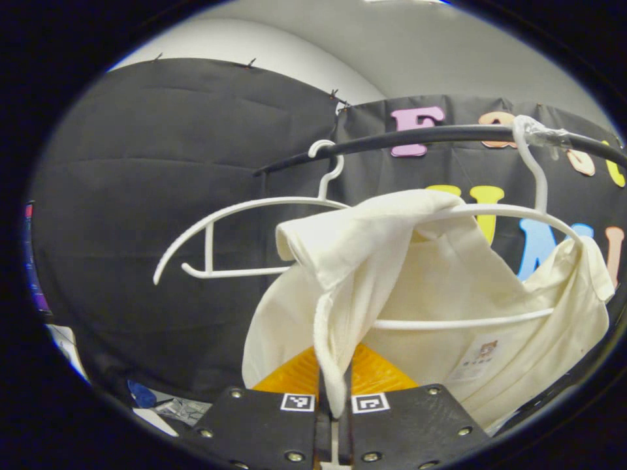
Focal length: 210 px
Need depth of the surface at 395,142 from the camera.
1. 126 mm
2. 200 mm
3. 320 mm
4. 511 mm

2. 200 mm

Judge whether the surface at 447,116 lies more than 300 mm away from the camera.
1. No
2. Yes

2. Yes

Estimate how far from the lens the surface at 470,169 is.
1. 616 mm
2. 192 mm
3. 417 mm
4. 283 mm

1. 616 mm

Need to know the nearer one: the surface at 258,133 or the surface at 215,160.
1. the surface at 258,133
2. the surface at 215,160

2. the surface at 215,160

